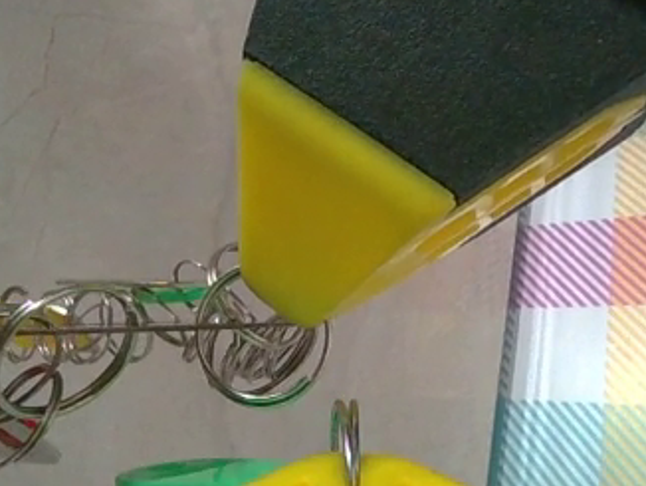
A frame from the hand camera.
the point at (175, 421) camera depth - 15.3 inches
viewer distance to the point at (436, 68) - 3.9 inches
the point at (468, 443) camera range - 24.5 inches
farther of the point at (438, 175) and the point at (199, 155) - The point at (199, 155)
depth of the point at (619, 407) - 25.4 inches
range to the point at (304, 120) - 4.0 inches
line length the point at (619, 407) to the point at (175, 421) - 16.2 inches
